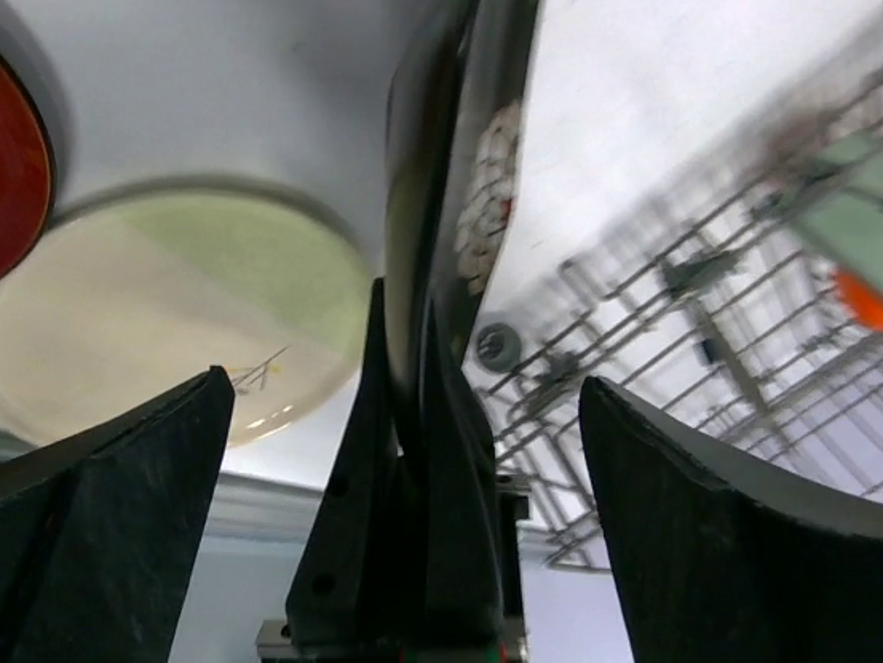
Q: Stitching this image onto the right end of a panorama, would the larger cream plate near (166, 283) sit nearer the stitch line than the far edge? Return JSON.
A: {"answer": "yes"}
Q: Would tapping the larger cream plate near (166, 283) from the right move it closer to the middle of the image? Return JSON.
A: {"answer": "no"}
